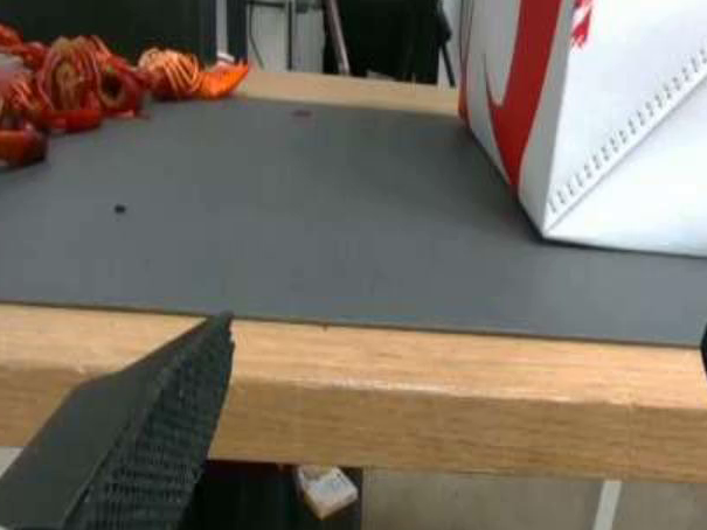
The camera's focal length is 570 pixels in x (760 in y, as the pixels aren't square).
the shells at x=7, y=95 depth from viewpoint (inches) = 13.7
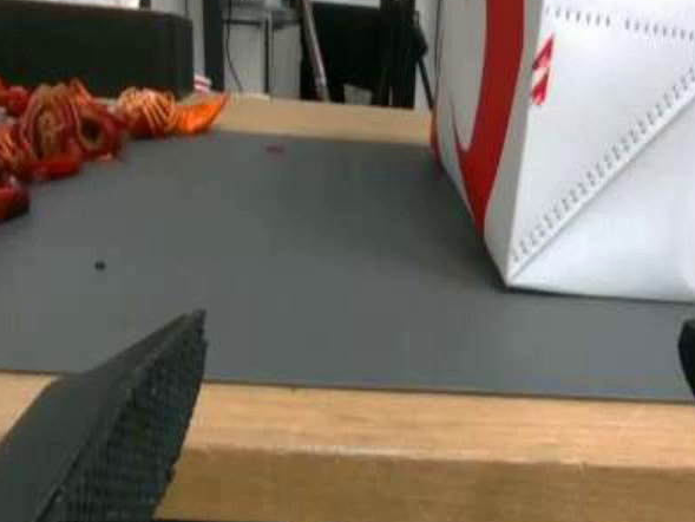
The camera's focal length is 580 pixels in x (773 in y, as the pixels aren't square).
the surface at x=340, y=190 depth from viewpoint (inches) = 16.9
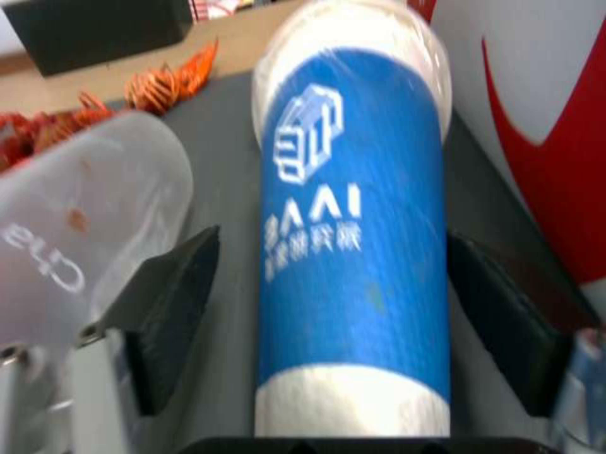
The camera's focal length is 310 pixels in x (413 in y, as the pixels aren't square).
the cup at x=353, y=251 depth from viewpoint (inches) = 3.3
